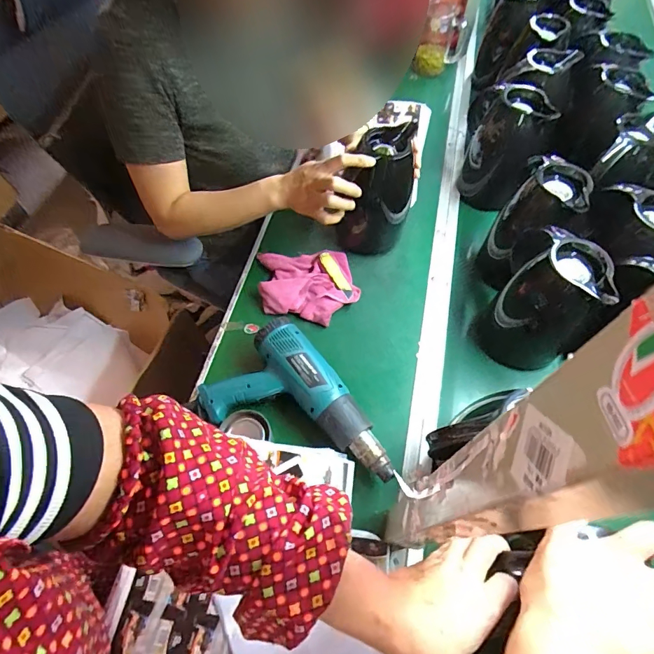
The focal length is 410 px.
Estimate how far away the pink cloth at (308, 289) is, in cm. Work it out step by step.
Edges: (257, 289), (360, 289)
True size ~ 17.8 cm
Size in the image = 360 - 257 = 103 px
Depth = focal length * true size / size in the image = 410 * 17.8 / 103 = 70.9 cm
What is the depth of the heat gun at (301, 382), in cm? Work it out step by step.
Edges: (255, 334), (393, 477)
True size ~ 28.2 cm
Size in the image = sqrt((393 - 255)**2 + (477 - 334)**2) = 199 px
Depth = focal length * true size / size in the image = 410 * 28.2 / 199 = 58.1 cm
